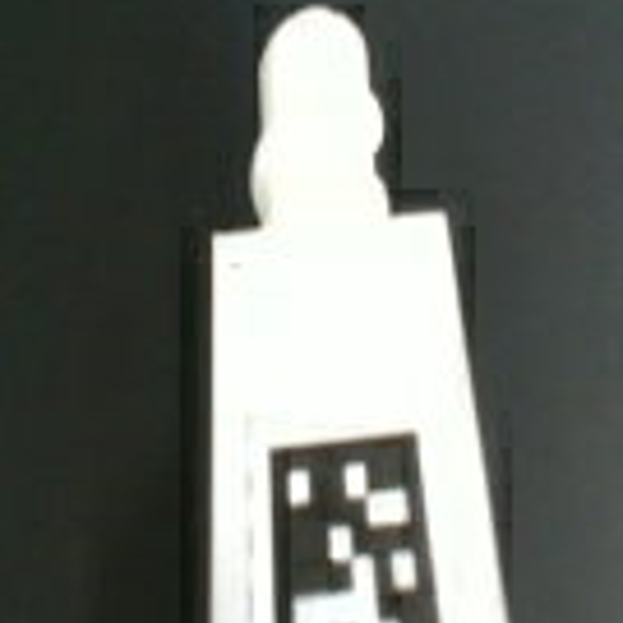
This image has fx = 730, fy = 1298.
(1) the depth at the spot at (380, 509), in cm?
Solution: 9.1 centimetres or so.
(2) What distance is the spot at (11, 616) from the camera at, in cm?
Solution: That's 12.3 centimetres.
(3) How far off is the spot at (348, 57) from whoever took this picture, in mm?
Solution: That's 129 millimetres.
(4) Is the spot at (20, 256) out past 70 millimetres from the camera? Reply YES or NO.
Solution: YES
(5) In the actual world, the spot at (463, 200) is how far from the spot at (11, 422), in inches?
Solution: Roughly 3.7 inches in a straight line.
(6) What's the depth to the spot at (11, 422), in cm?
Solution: Estimated at 13.7 centimetres.
